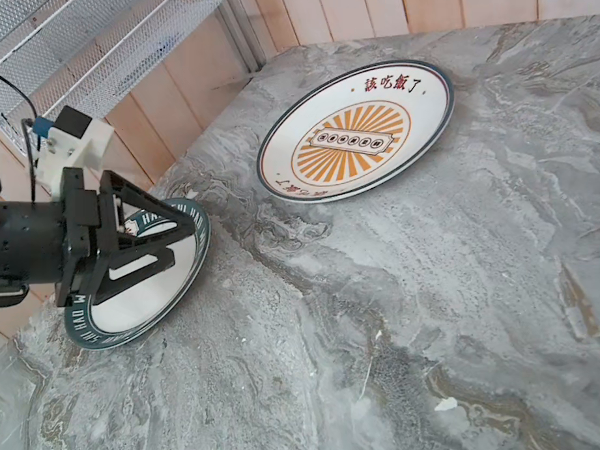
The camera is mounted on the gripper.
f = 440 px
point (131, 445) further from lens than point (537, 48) No
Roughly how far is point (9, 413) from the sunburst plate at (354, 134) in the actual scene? Approx. 0.469 metres
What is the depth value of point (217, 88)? Approx. 0.750 metres
